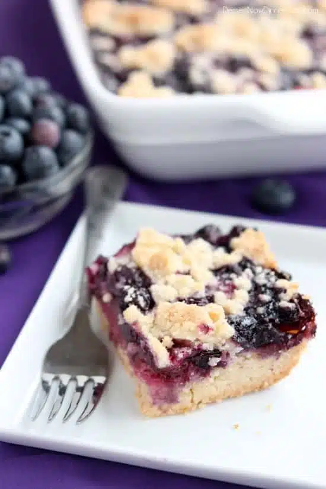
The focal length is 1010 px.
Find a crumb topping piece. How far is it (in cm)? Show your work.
Pixel: (182, 323)
Edges: (124, 318), (232, 328)
Apparent size = sqrt((232 - 124)**2 + (328 - 318)**2) = 108 px
Real size ~ 3.7 cm
Depth = focal length * real size / apparent size = 1010 * 3.7 / 108 = 34.6 cm
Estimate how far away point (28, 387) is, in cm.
35.5
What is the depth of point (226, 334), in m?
0.341
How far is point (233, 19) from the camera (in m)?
0.485
